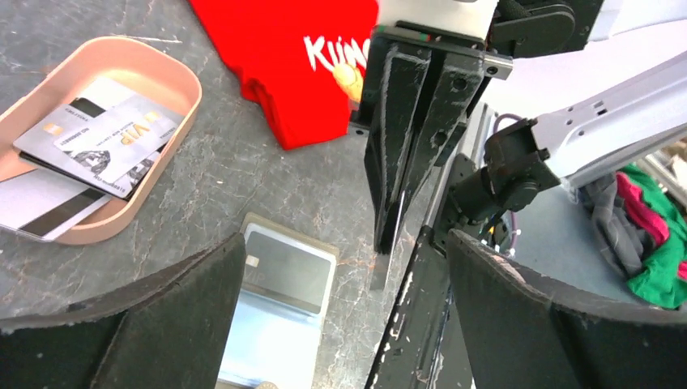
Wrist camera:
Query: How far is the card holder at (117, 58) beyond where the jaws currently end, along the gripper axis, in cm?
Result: 23.2 cm
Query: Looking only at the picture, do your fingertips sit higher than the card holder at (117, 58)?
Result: no
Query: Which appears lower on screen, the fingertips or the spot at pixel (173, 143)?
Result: the fingertips
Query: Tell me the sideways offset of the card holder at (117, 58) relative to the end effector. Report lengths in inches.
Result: 8.5 in to the left
